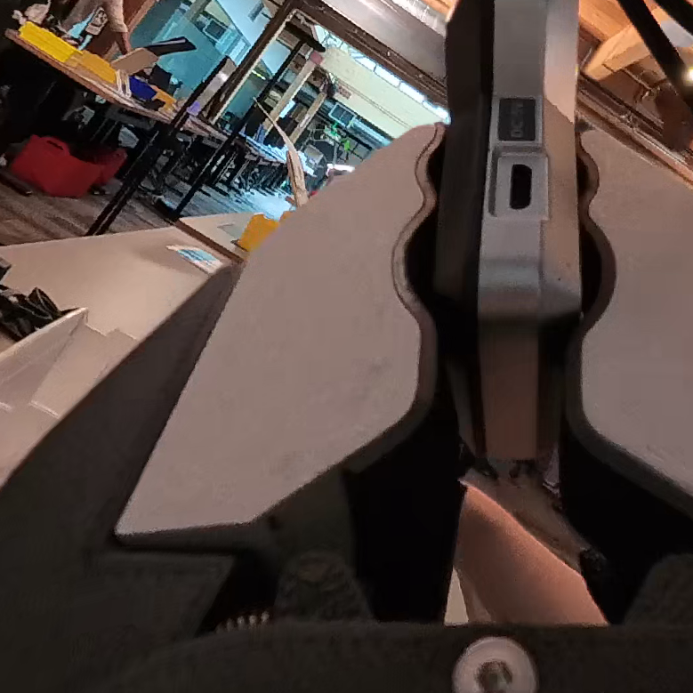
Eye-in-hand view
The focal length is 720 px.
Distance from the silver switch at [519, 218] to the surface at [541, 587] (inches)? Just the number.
17.0
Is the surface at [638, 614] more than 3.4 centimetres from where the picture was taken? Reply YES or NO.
YES
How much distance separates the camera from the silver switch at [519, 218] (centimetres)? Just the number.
8.7
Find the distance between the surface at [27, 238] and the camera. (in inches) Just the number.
151.1
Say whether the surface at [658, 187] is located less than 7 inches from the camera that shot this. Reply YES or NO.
YES
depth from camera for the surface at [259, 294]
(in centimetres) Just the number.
9.4
